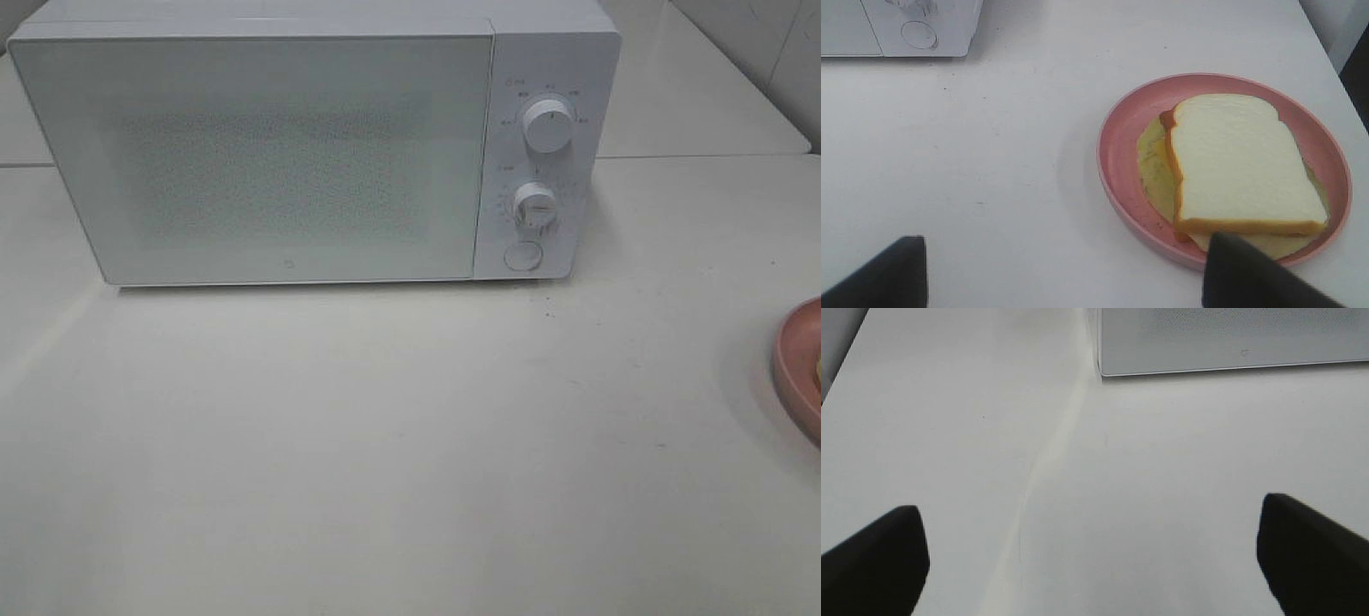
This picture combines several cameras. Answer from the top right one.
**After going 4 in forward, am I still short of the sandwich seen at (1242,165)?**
Yes.

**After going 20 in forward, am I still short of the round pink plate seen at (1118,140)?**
No.

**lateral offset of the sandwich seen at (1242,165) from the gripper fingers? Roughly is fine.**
It comes to 14 cm right.

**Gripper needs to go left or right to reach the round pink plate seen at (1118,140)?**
Right, no doubt.

